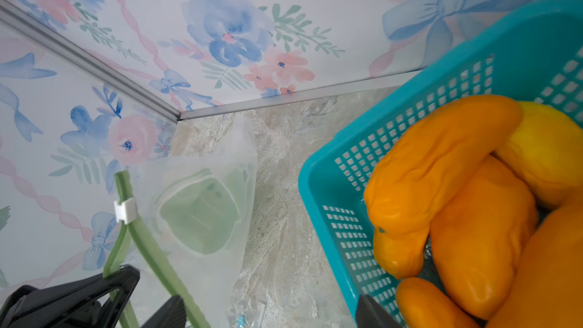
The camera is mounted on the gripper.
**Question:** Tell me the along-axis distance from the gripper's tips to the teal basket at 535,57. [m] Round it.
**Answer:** 0.17 meters along the approach axis.

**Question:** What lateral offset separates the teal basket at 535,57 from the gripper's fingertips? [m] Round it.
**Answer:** It's 0.24 meters right.

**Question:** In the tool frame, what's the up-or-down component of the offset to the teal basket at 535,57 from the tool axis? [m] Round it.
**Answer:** Just 0.09 meters up.

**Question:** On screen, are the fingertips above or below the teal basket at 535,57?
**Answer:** In the photo, the fingertips are below the teal basket at 535,57.

